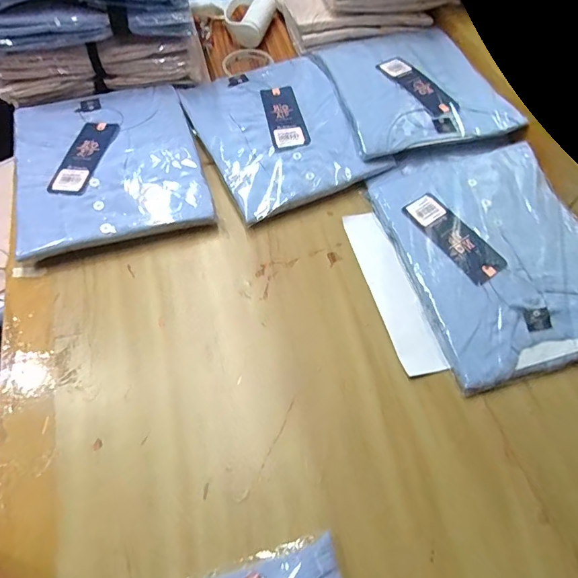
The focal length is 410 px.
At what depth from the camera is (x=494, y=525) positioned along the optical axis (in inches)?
13.25

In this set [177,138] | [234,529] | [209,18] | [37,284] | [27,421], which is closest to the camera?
[234,529]

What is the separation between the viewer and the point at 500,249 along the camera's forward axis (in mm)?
440

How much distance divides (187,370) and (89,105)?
1.287ft

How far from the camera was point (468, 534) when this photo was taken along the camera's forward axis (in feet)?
1.089

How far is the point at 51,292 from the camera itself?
0.426 meters

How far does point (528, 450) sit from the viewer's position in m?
0.364

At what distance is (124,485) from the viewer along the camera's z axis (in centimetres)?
34.0

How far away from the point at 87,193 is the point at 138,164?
67mm

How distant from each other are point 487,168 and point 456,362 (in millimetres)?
252

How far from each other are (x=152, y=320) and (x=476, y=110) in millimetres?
477

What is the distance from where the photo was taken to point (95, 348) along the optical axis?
0.402 meters

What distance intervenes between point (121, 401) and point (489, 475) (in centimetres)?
33.4

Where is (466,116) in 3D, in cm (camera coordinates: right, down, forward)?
(22.7, -22.0, 52.2)

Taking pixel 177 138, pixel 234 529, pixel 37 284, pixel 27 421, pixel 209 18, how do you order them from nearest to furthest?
pixel 234 529 → pixel 27 421 → pixel 37 284 → pixel 177 138 → pixel 209 18

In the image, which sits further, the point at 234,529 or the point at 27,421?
the point at 27,421

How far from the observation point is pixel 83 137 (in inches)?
19.94

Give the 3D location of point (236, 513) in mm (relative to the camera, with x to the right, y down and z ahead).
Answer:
(-43, 183, 334)

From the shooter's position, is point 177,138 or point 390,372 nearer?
point 390,372

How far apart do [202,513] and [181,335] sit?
0.530 feet

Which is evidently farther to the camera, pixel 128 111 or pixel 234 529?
pixel 128 111

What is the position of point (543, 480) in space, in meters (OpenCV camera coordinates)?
(0.220, 0.166, 0.353)

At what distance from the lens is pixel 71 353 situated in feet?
1.301
